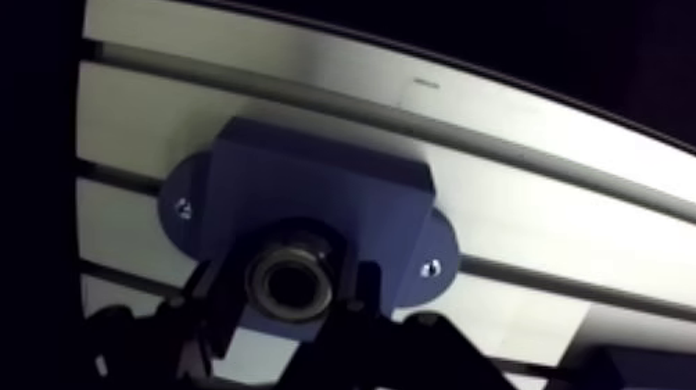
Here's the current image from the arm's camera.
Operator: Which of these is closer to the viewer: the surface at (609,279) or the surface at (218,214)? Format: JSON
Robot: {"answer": "surface at (218,214)"}
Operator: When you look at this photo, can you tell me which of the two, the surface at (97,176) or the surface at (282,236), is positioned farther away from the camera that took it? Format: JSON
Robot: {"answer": "surface at (97,176)"}
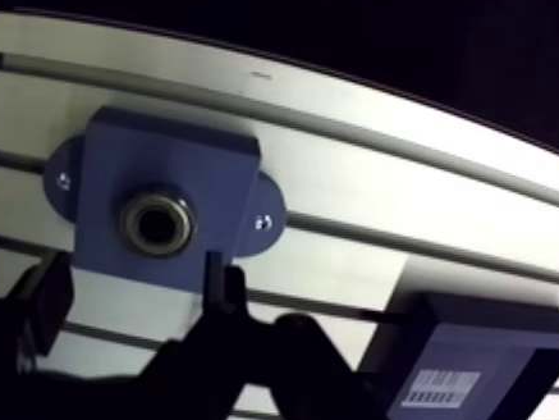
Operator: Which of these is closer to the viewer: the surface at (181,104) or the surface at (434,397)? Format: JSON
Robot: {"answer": "surface at (181,104)"}
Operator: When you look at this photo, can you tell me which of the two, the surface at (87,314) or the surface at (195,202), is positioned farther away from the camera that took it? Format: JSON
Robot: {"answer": "surface at (87,314)"}
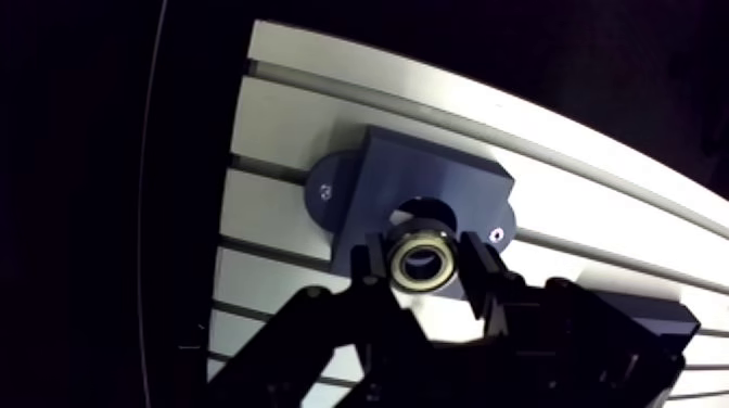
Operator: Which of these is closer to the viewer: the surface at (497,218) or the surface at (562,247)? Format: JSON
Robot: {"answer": "surface at (497,218)"}
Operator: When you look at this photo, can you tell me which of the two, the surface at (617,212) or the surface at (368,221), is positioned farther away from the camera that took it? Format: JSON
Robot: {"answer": "surface at (617,212)"}
